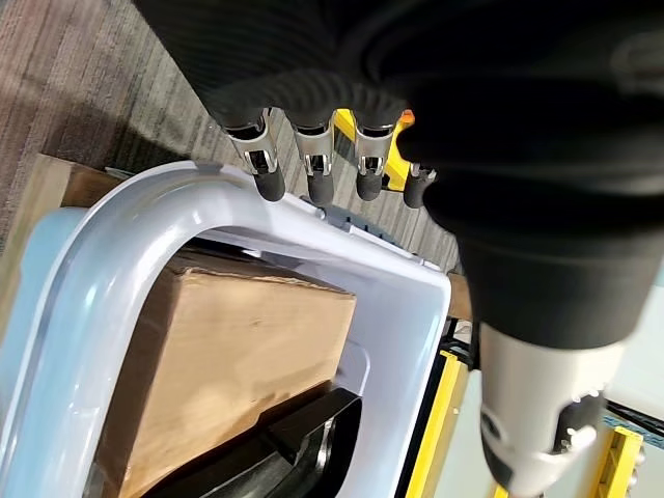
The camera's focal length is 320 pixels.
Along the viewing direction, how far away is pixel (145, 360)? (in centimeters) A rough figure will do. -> Roughly 21 cm
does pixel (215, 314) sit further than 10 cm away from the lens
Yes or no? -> Yes
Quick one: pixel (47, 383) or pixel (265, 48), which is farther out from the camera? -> Pixel (47, 383)
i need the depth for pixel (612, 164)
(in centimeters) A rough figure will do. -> Roughly 4 cm
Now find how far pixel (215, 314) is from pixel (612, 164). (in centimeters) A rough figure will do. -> Roughly 23 cm
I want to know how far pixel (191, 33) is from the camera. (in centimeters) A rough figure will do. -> Roughly 7 cm
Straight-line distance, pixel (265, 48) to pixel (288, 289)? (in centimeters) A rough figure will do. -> Roughly 24 cm
